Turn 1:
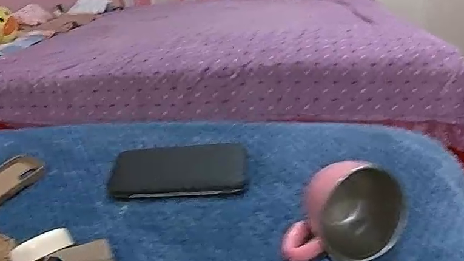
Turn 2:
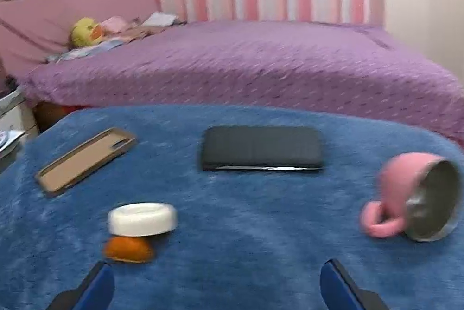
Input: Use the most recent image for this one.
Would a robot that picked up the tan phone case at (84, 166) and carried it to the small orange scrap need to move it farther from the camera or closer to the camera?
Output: closer
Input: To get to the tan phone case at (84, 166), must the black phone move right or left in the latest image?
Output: left
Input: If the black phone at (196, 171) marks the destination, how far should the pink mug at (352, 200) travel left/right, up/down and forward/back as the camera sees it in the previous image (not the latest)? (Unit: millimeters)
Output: 127 mm left, 21 mm up, 116 mm forward
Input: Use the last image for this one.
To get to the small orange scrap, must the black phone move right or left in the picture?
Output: left
